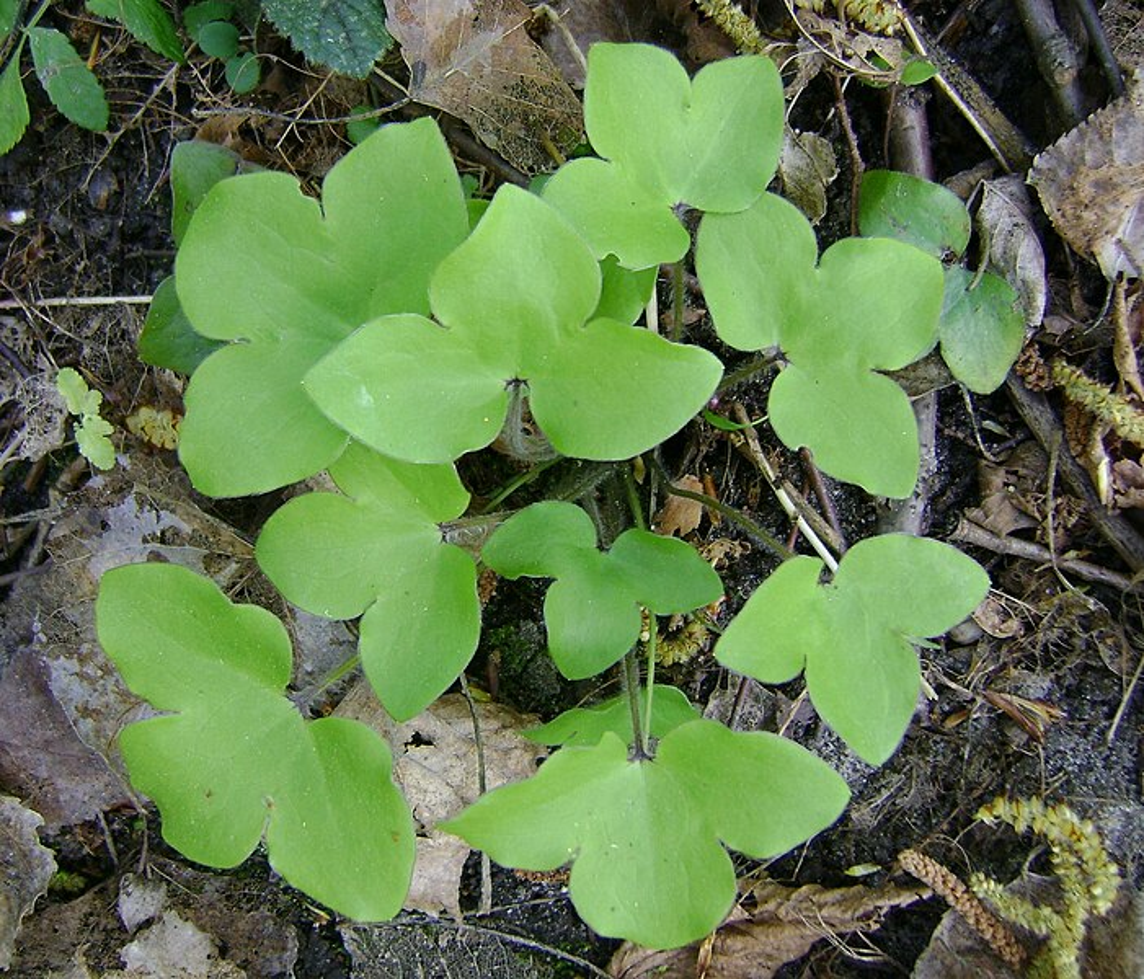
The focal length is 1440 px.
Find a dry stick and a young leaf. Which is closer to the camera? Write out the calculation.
Dry stick: pixel (927, 403), depth: about 32.8 cm
Young leaf: pixel (656, 824), depth: about 28.3 cm
Comparison: 28.3 < 32.8
Closer to the camera: young leaf
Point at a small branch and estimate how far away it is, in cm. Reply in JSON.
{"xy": [1040, 555], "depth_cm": 33.3}
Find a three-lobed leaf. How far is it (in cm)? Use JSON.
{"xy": [508, 349], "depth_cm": 27.0}
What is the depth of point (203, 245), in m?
0.28
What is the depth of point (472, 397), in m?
0.27
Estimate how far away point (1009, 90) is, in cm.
32.9
